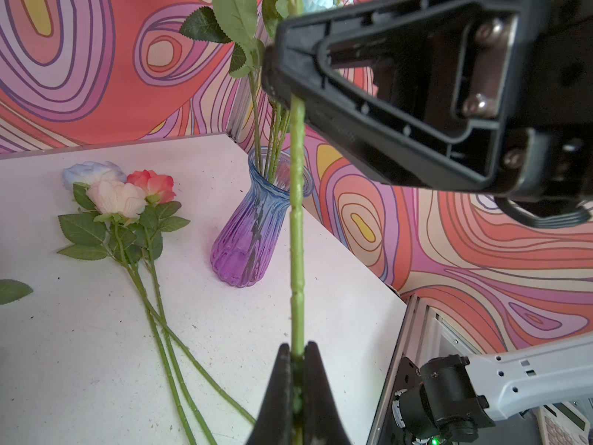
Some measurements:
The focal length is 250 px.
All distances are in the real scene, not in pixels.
Input: need distance the point at [499, 175] to the point at [306, 362]
Tell me briefly.
Output: ~0.088m
Input: What is the distance between the point at [97, 388] and the point at [165, 261], measured point to point? Answer in a sentence.
Output: It's about 0.179m.
Input: how far between the point at [333, 14] and the point at [274, 357]
Tell me briefly.
Output: Roughly 0.416m.
Input: From the camera's viewpoint, is the point at [97, 388] closer in than the point at [499, 175]?
Output: No
Input: How far back from the point at [333, 14] is the point at [158, 353] along the optical axis? Answer in a sentence.
Output: The point at [158, 353] sits 0.253m further back.
Input: The point at [306, 362] and the point at [274, 357]: which is further from the camera? Answer in a sentence.
Output: That would be the point at [274, 357].
Input: Is the point at [165, 261] at less than 0.2m from the camera?
Output: No
